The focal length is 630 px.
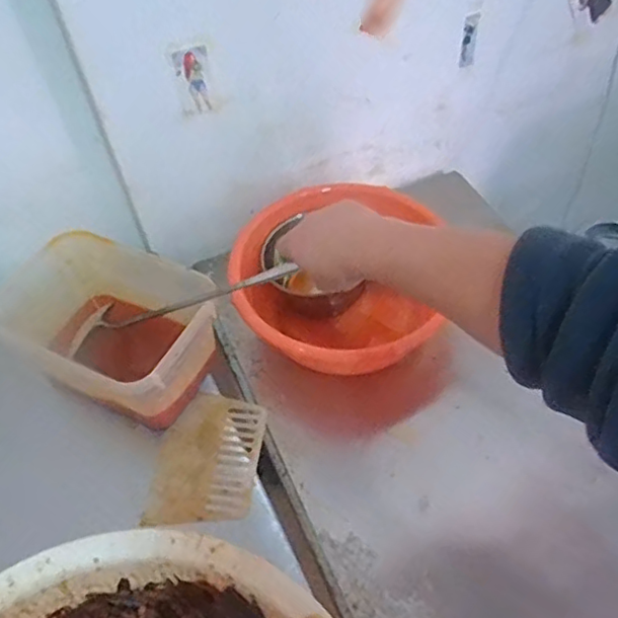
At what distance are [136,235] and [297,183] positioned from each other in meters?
0.240

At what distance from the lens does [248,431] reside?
0.728 m

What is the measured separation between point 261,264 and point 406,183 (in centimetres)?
29.5

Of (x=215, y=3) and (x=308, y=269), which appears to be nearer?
(x=308, y=269)

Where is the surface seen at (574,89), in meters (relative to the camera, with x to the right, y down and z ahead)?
(0.460, -0.380, 1.078)

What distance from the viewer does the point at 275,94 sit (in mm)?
790

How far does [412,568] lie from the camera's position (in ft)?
2.171

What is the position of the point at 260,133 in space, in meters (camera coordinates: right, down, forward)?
(-0.063, -0.230, 0.824)

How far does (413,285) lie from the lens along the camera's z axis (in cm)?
47.5

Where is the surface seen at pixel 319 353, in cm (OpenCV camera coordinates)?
(1.2, 5.0, 71.8)

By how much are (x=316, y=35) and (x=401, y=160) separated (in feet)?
0.858

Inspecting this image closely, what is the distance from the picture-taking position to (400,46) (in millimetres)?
812

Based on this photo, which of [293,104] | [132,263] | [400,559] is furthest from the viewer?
[293,104]

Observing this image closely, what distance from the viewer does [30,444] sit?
2.429 ft

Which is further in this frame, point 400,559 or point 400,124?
point 400,124

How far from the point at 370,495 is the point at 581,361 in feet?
1.271

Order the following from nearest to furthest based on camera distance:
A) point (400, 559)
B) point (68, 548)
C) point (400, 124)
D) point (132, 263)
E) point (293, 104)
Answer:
point (68, 548) < point (400, 559) < point (132, 263) < point (293, 104) < point (400, 124)

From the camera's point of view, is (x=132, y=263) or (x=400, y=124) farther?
(x=400, y=124)

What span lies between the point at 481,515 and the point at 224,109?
1.845 feet

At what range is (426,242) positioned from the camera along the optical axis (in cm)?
47.6

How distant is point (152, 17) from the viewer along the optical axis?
0.671 m

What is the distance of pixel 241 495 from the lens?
2.251 feet

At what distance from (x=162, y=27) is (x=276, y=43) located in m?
0.131
